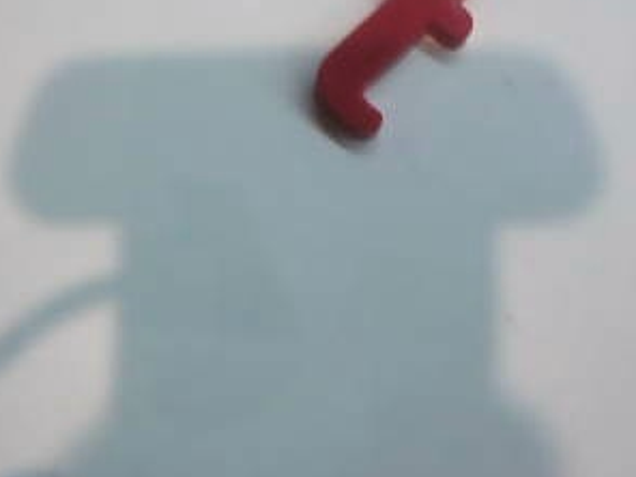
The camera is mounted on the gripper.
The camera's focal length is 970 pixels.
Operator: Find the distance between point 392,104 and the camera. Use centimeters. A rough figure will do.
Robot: About 14 centimeters.
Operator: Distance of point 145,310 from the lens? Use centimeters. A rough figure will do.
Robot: Somewhere near 14 centimeters.
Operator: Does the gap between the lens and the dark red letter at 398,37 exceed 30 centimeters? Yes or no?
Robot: no
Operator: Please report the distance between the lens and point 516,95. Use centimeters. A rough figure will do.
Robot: I'd say 14 centimeters.
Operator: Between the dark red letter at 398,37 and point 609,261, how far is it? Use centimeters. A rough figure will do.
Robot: Approximately 4 centimeters.
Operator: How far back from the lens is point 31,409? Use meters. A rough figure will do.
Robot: Looks like 0.14 meters.
